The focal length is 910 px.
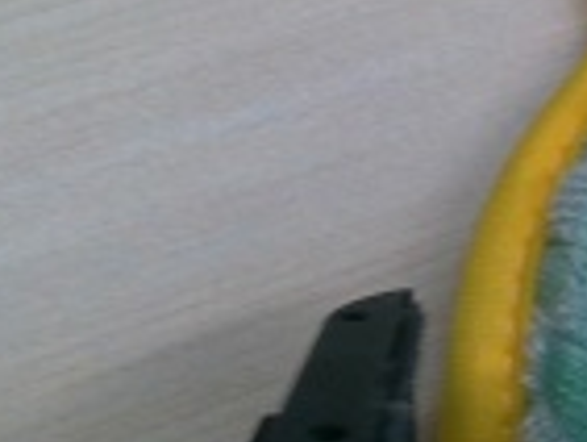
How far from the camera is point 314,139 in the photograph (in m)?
0.139

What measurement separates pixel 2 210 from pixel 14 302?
0.043ft

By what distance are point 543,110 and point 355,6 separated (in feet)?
0.109

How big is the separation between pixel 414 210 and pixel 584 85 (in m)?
0.033

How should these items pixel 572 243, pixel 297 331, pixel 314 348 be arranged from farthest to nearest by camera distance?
pixel 297 331 > pixel 572 243 > pixel 314 348

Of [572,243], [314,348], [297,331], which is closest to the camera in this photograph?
[314,348]

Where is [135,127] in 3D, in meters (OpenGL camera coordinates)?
(-0.022, 0.013, -0.140)

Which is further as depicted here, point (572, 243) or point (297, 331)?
point (297, 331)

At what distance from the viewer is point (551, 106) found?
0.136m

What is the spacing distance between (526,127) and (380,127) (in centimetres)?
2.3

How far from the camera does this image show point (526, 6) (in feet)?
0.477

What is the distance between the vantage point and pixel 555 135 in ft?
0.434

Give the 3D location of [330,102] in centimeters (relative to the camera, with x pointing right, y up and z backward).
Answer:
(0.6, 1.8, -14.1)

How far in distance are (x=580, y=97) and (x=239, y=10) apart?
0.175 ft

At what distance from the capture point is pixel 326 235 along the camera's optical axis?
13.5cm

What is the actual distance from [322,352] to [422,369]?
0.035m

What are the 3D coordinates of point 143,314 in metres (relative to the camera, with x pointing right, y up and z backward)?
(-0.020, -0.013, -0.132)

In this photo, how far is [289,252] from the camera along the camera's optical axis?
0.134 m

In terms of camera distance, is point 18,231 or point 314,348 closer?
point 314,348

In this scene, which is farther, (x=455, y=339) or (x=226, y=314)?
(x=226, y=314)

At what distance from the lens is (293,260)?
134mm

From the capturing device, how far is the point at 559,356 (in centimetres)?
10.0

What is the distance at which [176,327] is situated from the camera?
13.1 centimetres
